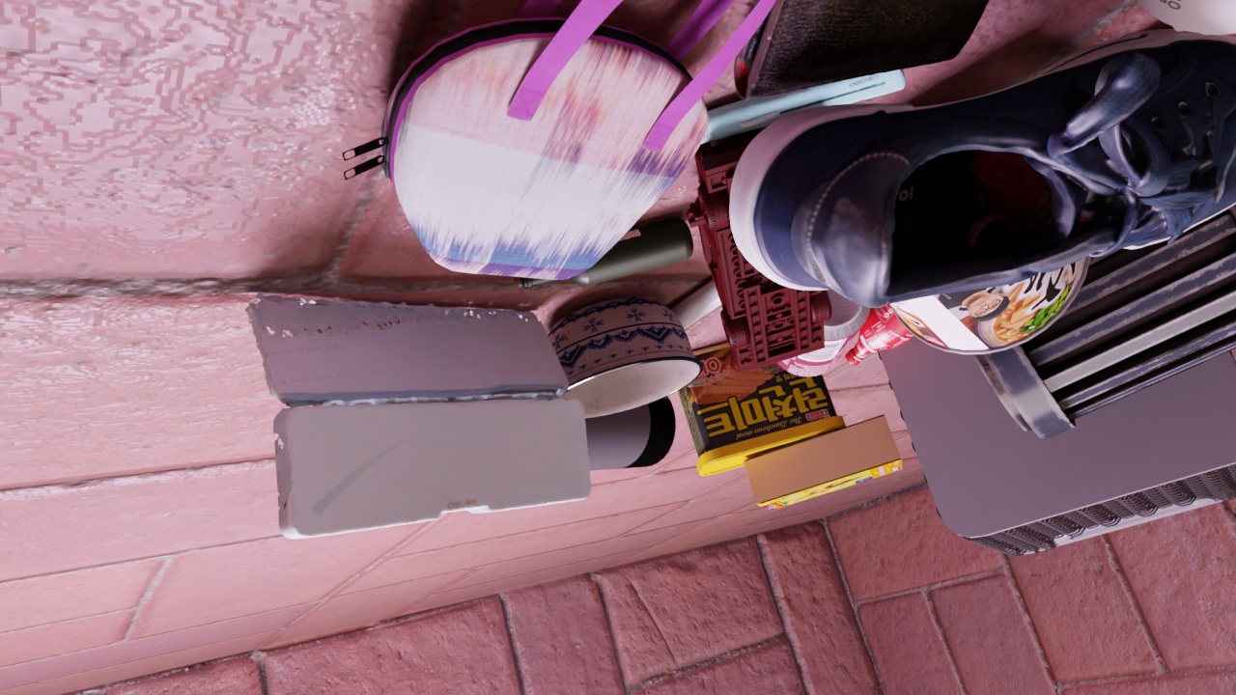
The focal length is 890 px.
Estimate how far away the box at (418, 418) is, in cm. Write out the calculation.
Opposite edges: (274, 420), (586, 423)
Real span ≈ 17.8 cm
Span in the image = √((586 - 274)² + (423 - 420)²) = 312 px
Distance = focal length · real span / span in the image = 890 · 17.8 / 312 = 50.8 cm
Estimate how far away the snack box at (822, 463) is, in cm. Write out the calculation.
Opposite edges: (752, 488), (895, 442)
Real span ≈ 13.5 cm
Span in the image = √((895 - 752)² + (488 - 442)²) = 150 px
Distance = focal length · real span / span in the image = 890 · 13.5 / 150 = 80.1 cm
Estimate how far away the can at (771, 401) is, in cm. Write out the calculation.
Opposite edges: (688, 424), (823, 378)
Real span ≈ 12.9 cm
Span in the image = √((823 - 688)² + (424 - 378)²) = 143 px
Distance = focal length · real span / span in the image = 890 · 12.9 / 143 = 80.3 cm
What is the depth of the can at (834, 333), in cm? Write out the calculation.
Opposite edges: (851, 301), (798, 376)
Real span ≈ 7.2 cm
Span in the image = √((851 - 798)² + (376 - 301)²) = 92 px
Distance = focal length · real span / span in the image = 890 · 7.2 / 92 = 69.7 cm
